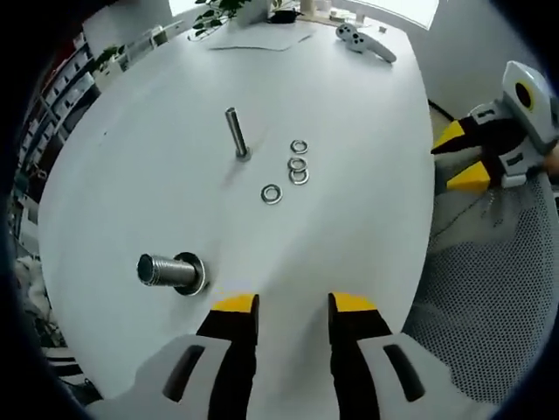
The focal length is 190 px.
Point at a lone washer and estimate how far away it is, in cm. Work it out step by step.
Pixel: (272, 192)
Edges: (260, 194), (282, 194)
Apparent size = 282 - 260 = 22 px
True size ≈ 2.0 cm
Distance from the camera = focal length * true size / apparent size = 190 * 2.0 / 22 = 17.3 cm
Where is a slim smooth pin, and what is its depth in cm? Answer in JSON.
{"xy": [234, 133], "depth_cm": 14.7}
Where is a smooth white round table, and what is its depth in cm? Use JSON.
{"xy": [349, 113], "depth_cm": 21.1}
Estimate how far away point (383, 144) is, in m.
0.19
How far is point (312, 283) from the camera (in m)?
0.14
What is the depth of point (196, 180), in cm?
17.6
